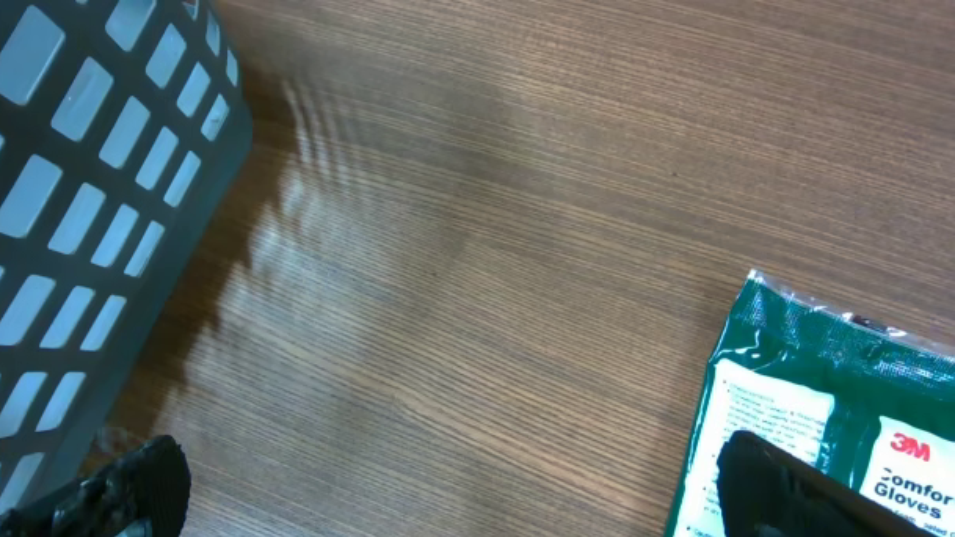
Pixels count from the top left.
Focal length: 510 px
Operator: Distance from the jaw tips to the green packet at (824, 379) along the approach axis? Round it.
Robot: approx. 12 centimeters
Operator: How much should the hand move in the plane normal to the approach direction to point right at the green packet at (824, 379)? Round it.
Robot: 17 centimeters to the right, 7 centimeters down
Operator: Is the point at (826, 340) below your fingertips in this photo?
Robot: no
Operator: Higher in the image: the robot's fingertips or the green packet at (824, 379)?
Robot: the green packet at (824, 379)
